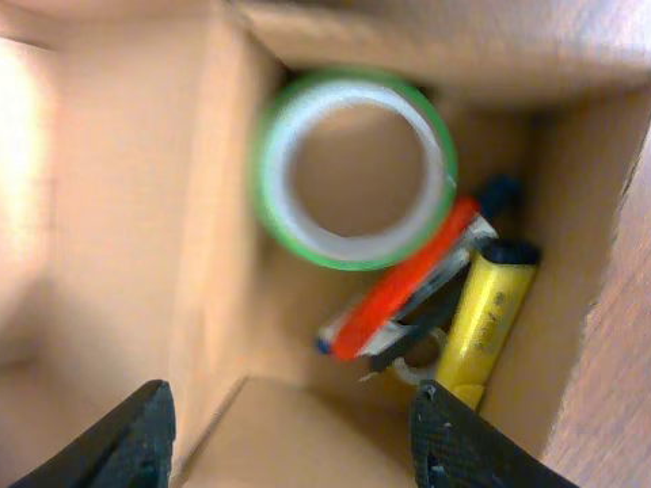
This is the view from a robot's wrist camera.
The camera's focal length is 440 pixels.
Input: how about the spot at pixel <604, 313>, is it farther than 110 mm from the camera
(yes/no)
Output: Yes.
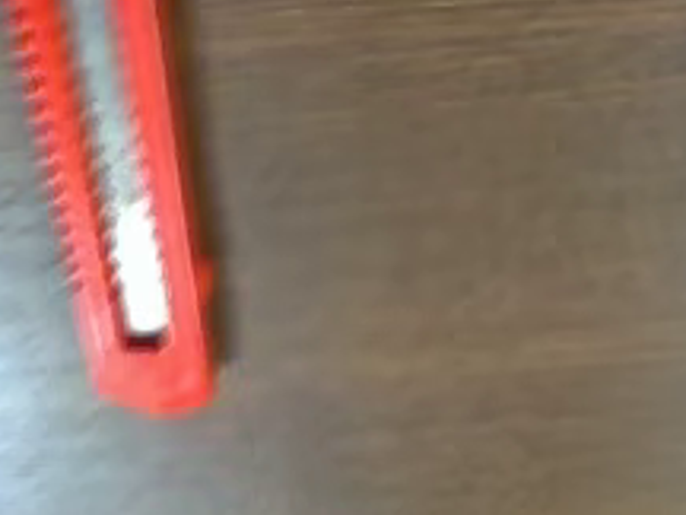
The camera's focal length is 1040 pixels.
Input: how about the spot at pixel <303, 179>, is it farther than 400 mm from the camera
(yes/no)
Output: No.
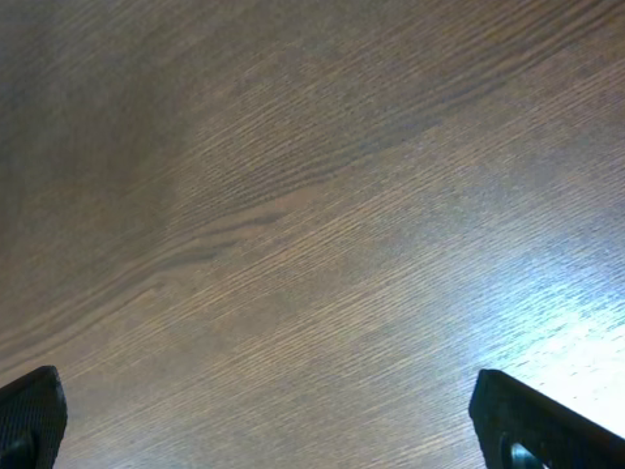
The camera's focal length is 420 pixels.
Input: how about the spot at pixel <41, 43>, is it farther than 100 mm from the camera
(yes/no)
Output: Yes.
